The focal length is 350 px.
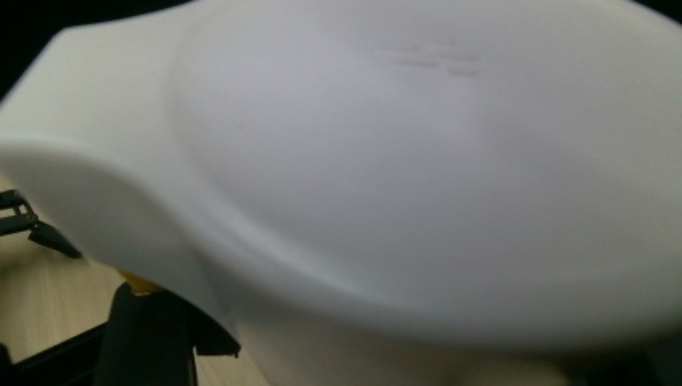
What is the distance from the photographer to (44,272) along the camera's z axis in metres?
0.29

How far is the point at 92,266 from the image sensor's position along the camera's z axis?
0.962 feet

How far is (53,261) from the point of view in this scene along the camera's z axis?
0.969ft

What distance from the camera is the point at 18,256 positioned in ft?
0.97

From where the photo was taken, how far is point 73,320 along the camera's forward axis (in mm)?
265

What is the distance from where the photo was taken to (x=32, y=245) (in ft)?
1.00

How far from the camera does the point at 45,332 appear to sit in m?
0.26

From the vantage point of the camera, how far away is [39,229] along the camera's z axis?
0.915ft
